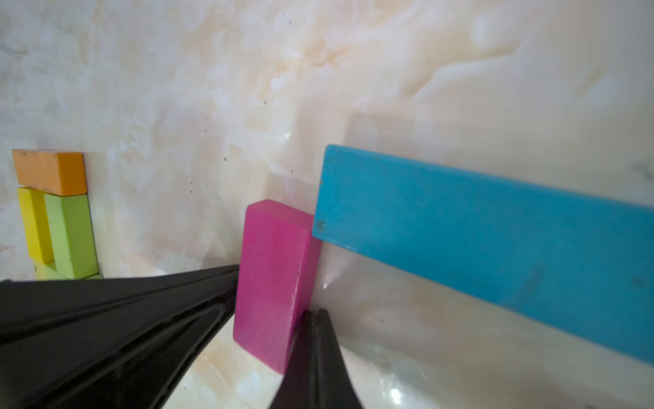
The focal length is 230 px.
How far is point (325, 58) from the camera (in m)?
0.082
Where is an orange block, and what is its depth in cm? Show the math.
Location: (51, 171)
Edges: (49, 192), (50, 150)
Apparent size = √((50 - 49)² + (192 - 150)²) = 42 px
Actual size ≈ 2.9 cm
Distance = focal length · actual size / apparent size = 230 · 2.9 / 42 = 15.9 cm
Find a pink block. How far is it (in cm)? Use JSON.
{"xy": [280, 254], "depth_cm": 7.8}
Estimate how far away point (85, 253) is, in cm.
17.3
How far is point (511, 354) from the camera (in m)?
0.069
